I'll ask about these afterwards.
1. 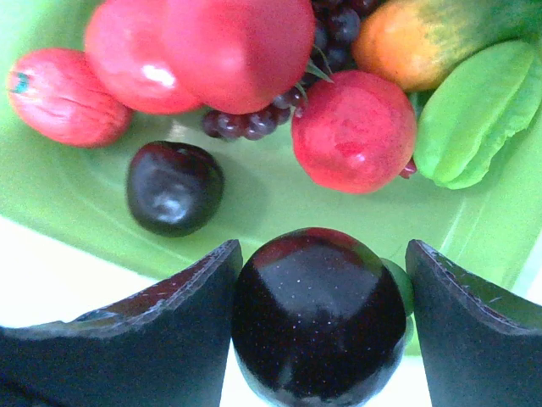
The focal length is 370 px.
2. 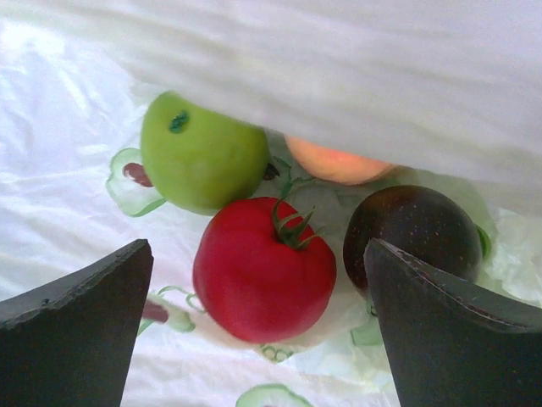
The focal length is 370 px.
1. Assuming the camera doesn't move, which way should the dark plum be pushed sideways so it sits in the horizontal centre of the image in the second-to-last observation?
right
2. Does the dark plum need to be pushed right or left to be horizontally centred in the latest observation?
left
